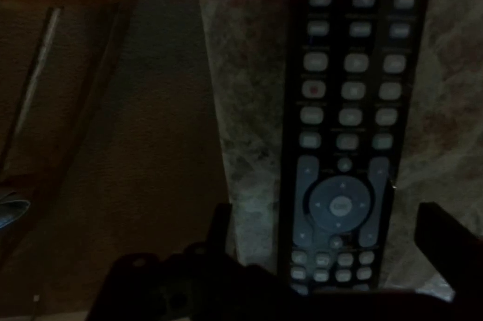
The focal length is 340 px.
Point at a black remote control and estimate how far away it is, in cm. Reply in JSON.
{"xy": [341, 153], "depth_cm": 13.3}
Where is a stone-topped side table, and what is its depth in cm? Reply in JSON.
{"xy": [475, 107], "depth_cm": 15.6}
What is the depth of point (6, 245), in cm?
76.4
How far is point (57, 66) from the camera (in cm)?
65.1
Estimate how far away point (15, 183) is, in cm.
63.2
